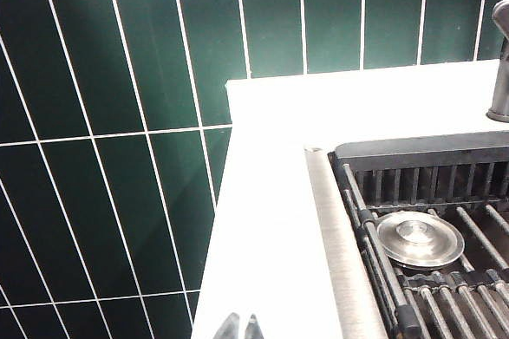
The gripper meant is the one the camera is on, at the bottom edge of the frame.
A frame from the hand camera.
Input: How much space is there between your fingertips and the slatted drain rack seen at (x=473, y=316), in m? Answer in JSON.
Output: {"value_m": 0.283}
